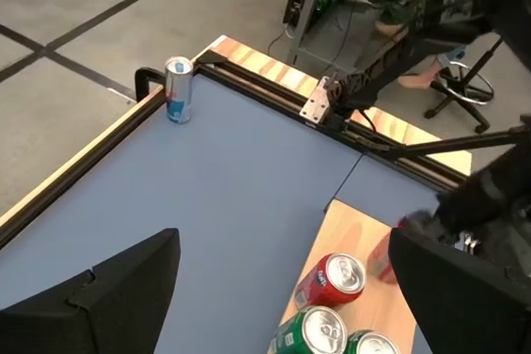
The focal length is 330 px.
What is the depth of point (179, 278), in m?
0.534
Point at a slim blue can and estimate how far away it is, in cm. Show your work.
Location: (178, 64)
Edge pixels: (179, 57), (179, 123)
Size in the image = 123 - 57 = 66 px
Actual size ≈ 14.0 cm
Distance = focal length × actual size / size in the image = 330 × 14.0 / 66 = 70.0 cm
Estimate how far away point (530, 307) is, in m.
0.058
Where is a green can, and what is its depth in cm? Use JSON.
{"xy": [309, 340], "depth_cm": 35.2}
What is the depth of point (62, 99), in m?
1.825
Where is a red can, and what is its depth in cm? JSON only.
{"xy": [331, 285], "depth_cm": 40.1}
